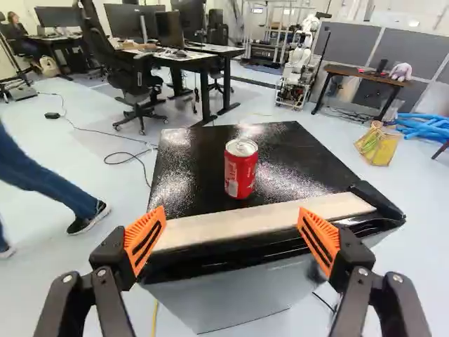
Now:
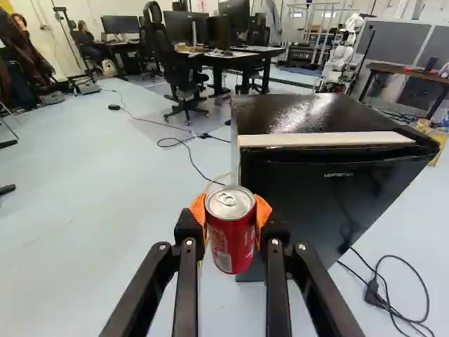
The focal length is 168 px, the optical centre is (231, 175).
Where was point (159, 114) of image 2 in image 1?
[108, 121]
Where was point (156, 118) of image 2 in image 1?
[103, 127]
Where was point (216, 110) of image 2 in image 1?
[177, 115]
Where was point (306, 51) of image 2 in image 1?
[267, 49]
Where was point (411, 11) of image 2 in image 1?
[363, 12]
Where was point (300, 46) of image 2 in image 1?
[262, 44]
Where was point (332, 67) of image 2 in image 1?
[291, 69]
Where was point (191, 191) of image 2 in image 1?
hidden
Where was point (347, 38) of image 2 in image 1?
[304, 40]
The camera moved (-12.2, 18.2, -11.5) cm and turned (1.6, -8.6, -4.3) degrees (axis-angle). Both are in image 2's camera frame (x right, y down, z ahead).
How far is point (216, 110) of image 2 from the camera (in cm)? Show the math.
Same point in image 1: (177, 115)
Lens distortion: small
Without the rotation = (177, 115) rotated by (-1.6, 8.6, 4.3) degrees = (208, 119)
Shift in y = 119 - 110 = 9 px, too small to triangulate
Estimated depth ≈ 271.1 cm
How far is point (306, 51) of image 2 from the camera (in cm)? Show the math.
Same point in image 1: (267, 49)
Lens distortion: small
Without the rotation = (267, 49) rotated by (-1.6, 8.6, 4.3) degrees = (303, 54)
Shift in x = 303 - 306 = -3 px, too small to triangulate
Estimated depth ≈ 471.0 cm
